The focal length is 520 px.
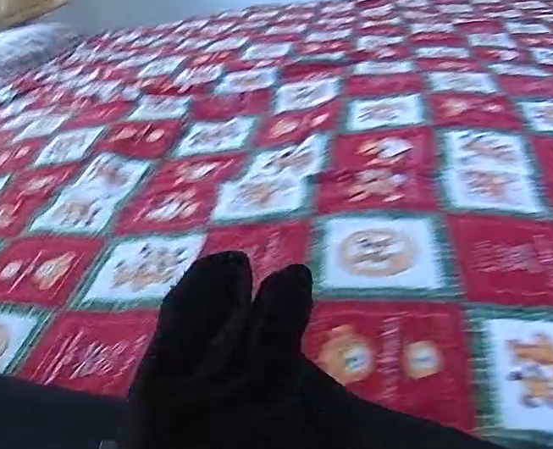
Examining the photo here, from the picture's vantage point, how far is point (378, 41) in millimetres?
831

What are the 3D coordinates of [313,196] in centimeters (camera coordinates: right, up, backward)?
(3.0, 2.3, -41.7)

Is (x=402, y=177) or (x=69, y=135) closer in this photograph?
(x=402, y=177)

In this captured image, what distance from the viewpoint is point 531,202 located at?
0.370 meters

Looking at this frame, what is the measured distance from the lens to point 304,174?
452mm

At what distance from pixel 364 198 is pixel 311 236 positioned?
63mm

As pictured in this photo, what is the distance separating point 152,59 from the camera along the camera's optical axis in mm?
973

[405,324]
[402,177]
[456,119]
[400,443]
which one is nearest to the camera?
[400,443]

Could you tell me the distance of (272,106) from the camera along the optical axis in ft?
2.034

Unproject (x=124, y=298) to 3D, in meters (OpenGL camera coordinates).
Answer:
(-0.102, -0.049, -0.337)

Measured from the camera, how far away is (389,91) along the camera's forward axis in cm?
58.4

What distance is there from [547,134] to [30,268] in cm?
49.3

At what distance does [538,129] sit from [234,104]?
36.3cm

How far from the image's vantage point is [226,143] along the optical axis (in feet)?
1.812

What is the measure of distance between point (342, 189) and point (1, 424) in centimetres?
30.3

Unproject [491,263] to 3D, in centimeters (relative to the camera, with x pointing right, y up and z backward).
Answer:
(13.8, -1.9, -31.2)

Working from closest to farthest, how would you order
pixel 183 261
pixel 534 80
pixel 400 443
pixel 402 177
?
1. pixel 400 443
2. pixel 183 261
3. pixel 402 177
4. pixel 534 80

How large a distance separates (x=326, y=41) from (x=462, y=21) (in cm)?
30.4

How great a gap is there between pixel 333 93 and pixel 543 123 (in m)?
0.246

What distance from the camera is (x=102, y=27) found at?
2352 mm

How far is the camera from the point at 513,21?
0.905 meters

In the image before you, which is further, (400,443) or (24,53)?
(24,53)

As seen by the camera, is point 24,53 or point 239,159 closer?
point 239,159
